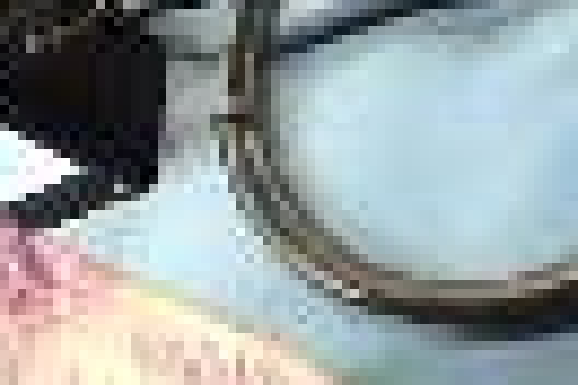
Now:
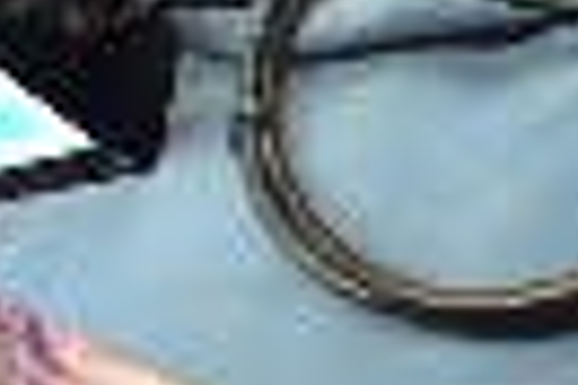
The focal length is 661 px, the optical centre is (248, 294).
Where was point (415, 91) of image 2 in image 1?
[412, 61]
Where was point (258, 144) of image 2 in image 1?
[242, 147]
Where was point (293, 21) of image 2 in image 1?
[271, 7]
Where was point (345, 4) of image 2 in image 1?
out of view
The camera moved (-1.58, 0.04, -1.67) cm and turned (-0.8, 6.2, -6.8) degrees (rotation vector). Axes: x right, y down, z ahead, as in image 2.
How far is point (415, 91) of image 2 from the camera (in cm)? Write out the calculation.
In image 1: (412, 61)
Lens distortion: too large to triangulate
Depth ≈ 16.7 cm
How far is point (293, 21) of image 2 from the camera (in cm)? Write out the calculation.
In image 1: (271, 7)
Lens distortion: too large to triangulate
Depth ≈ 18.6 cm
